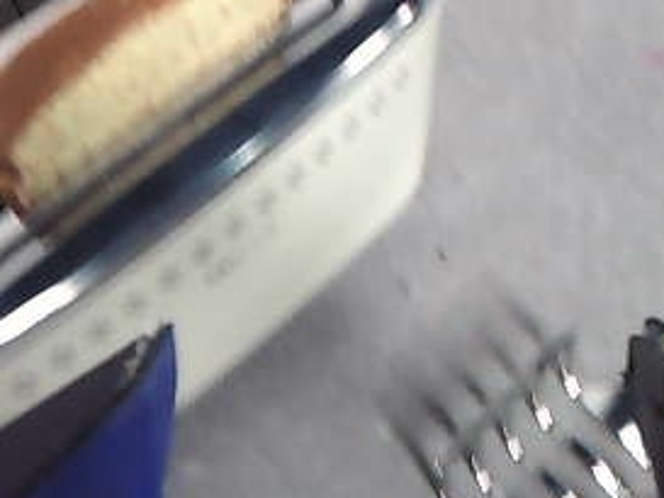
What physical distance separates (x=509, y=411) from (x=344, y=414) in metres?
0.07

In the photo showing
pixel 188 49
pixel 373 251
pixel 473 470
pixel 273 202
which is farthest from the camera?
pixel 373 251

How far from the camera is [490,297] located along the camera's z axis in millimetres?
512

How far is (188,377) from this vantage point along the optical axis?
0.46 meters

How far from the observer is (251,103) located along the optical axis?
0.35m

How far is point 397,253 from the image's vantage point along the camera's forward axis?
52.1cm

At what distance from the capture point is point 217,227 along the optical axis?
35.9cm

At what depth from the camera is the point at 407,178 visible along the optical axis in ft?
1.59

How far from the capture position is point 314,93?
13.87 inches

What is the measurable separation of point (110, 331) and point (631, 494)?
0.24 meters

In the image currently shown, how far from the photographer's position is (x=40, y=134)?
13.23 inches

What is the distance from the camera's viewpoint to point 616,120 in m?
0.54

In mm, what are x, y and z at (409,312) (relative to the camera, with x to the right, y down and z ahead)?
(36, 29, 511)

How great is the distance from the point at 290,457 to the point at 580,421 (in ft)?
0.42

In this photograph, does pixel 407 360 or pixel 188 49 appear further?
pixel 407 360

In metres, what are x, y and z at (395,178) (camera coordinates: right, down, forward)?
(0.027, -0.030, 0.469)

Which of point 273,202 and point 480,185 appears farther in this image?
point 480,185

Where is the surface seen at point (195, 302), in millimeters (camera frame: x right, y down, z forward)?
(-48, 18, 396)

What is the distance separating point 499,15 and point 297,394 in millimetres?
224

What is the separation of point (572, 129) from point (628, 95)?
3.6cm

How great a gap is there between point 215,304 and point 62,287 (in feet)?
0.28

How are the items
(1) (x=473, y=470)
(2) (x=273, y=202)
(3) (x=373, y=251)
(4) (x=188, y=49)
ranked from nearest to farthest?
(4) (x=188, y=49) → (2) (x=273, y=202) → (1) (x=473, y=470) → (3) (x=373, y=251)

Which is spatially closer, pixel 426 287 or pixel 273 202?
pixel 273 202
